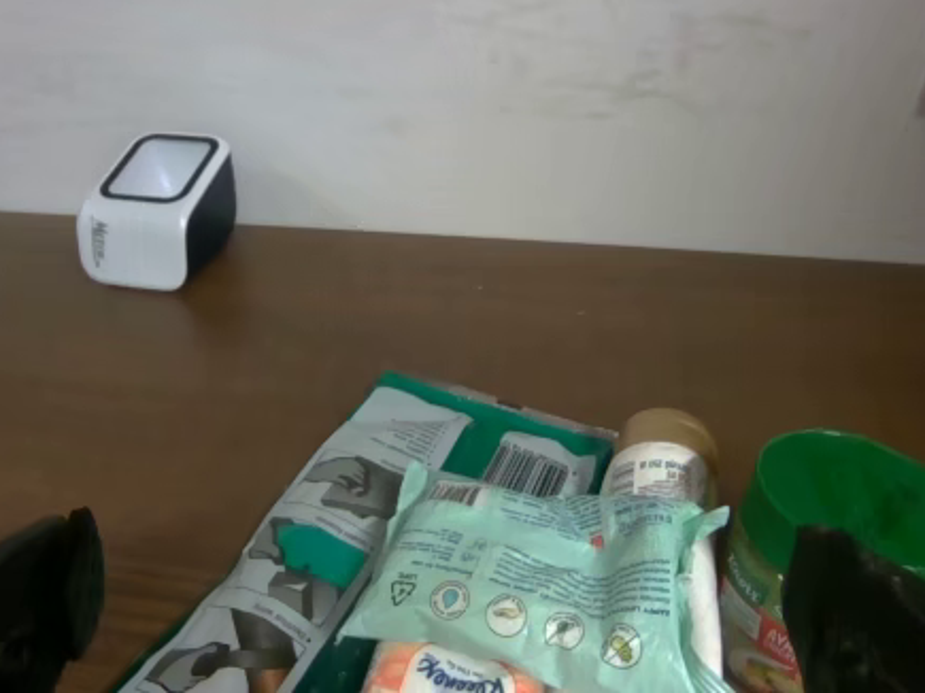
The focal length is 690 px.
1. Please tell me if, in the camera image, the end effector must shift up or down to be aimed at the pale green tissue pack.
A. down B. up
A
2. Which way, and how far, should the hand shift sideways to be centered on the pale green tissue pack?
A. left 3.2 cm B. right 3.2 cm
B
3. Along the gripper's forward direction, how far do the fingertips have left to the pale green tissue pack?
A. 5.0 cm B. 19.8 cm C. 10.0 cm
C
